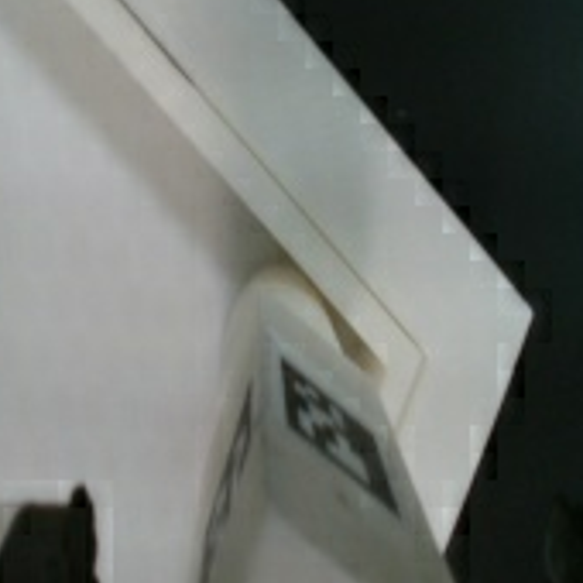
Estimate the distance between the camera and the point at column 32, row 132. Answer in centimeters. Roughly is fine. 15 centimeters.
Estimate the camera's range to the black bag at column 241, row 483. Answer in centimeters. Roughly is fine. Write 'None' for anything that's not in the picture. None
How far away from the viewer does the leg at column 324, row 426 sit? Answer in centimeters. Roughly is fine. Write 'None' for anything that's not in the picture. 9 centimeters.
